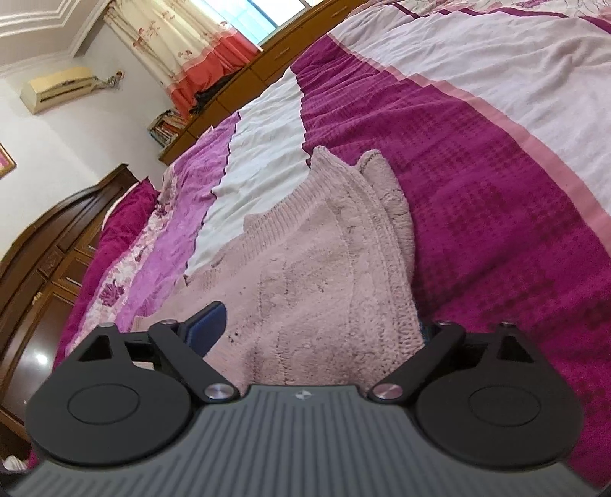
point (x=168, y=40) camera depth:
1.884m
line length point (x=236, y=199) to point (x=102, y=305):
0.720m
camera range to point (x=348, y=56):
0.650m
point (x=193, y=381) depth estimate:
0.058m
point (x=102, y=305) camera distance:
0.793m
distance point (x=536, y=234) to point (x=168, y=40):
2.850m
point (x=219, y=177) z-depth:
0.765m
